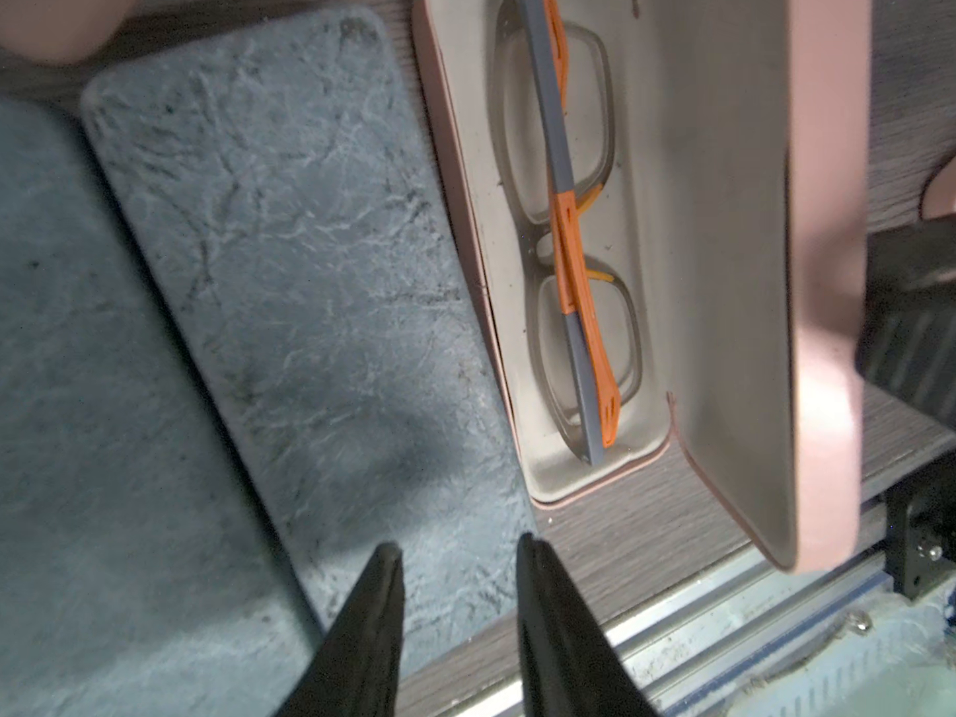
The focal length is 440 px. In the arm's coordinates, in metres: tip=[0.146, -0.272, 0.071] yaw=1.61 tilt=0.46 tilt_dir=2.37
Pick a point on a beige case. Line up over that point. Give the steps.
Beige case: at (762, 397)
Going straight down, the gripper lands at: (425, 514)
Error right in the image ≈ 0.067 m
Error up in the image ≈ 0.032 m
Image right, in the arm's axes = (cos(yaw), sin(yaw)) = (cos(1.61), sin(1.61)) = (-0.039, 0.999)
Image up, in the arm's axes = (-sin(yaw), cos(yaw)) = (-0.999, -0.039)
Move = error right × image right + error up × image up = 0.067 × (-0.039, 0.999) + 0.032 × (-0.999, -0.039) = (-0.035, 0.066) m
New position = tip + move = (0.146, -0.272) + (-0.035, 0.066) = (0.111, -0.206) m
Length of the move = √((-0.035)² + 0.066²) = 0.075 m
Lined up already (within 0.02 m)? 0.075 ≥ 0.02, so no
